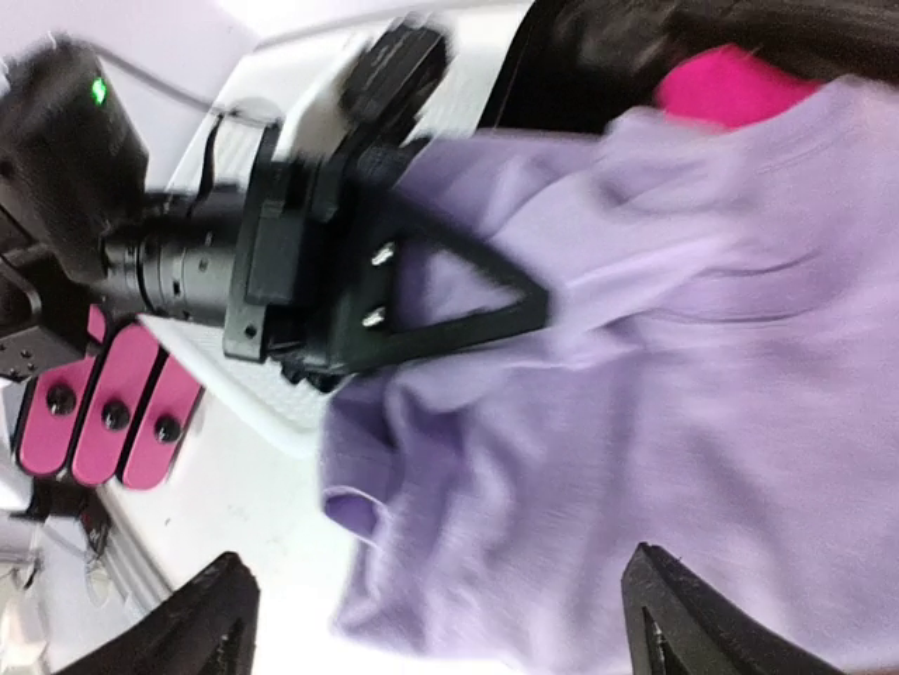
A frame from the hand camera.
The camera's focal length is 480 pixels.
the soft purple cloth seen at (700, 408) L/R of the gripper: Right.
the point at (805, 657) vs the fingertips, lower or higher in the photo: Lower.
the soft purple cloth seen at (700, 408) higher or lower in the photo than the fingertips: Higher.
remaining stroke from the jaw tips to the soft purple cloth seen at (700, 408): 2.8 inches.
